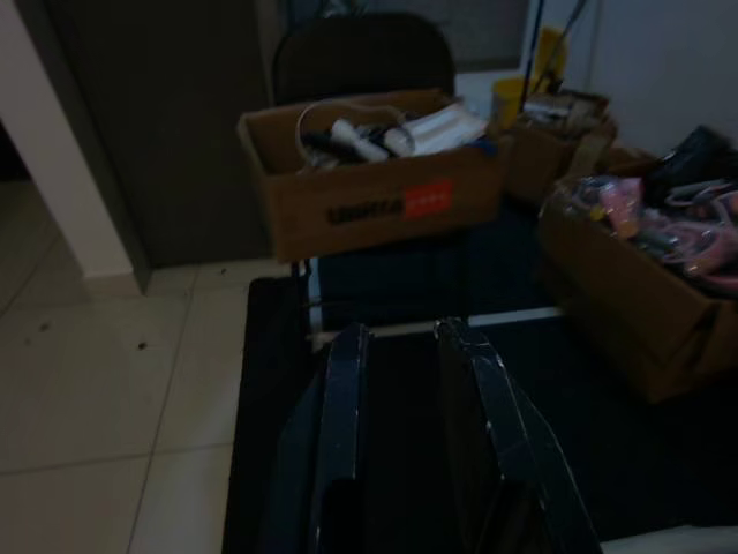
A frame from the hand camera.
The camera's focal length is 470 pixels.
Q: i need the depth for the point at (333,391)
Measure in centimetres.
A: approx. 7.6 cm
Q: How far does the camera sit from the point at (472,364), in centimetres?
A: approx. 8.4 cm
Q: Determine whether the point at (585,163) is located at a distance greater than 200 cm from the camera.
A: no
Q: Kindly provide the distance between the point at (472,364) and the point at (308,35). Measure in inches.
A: approx. 43.0 in
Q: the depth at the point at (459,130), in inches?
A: approx. 35.0 in
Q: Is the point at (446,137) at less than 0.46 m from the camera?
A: no
